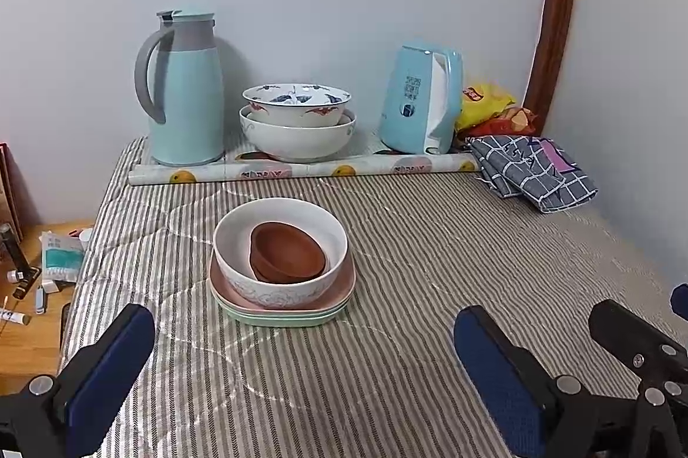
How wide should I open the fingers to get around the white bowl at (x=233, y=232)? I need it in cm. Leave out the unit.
11.9
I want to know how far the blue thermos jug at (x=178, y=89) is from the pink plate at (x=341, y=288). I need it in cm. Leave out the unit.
36.8
